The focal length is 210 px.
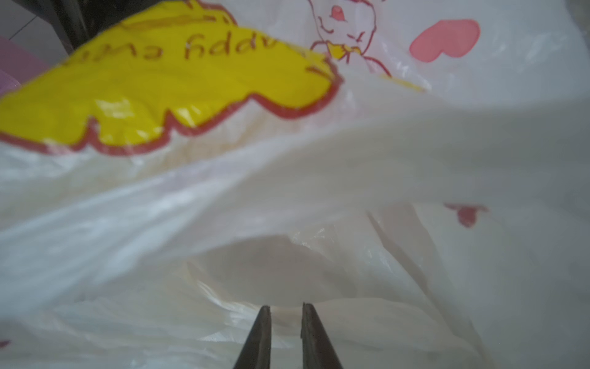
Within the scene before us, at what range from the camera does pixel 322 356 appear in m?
0.07

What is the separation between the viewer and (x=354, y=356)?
0.15 metres

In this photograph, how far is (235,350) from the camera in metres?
0.07

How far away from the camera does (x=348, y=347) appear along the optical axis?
0.15 m
